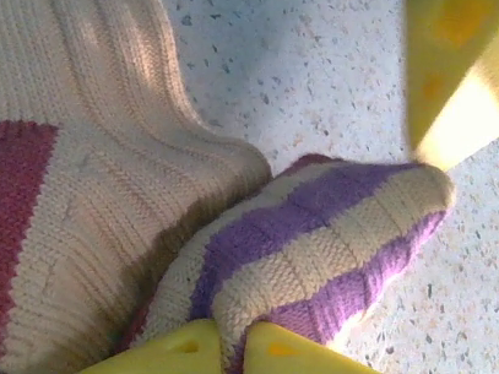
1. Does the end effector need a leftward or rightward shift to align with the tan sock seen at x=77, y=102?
left
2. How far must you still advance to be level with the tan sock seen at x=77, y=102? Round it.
about 4 centimeters
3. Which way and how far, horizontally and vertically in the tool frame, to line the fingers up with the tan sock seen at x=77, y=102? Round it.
left 4 centimeters; up 4 centimeters
